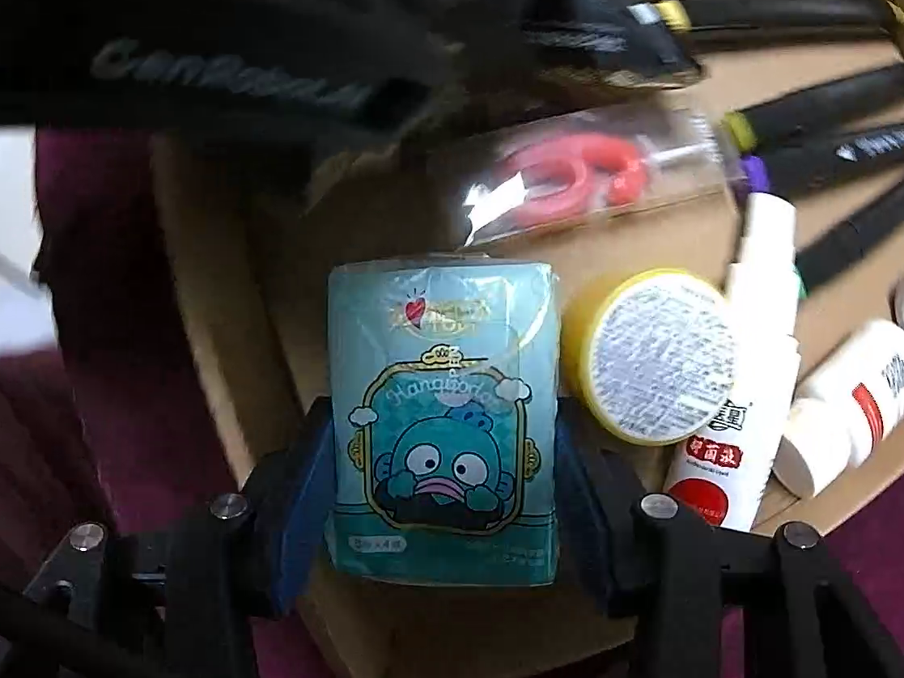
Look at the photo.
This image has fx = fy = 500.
Quick check: the teal tissue pack at <442, 427> wider than 9.5 centimeters? True or false? false
Please report the distance between the lens and the teal tissue pack at <442, 427>. (Unit: cm) No need to be exact. Reply in plain English. The picture puts the teal tissue pack at <442, 427> at a depth of 11 centimeters.
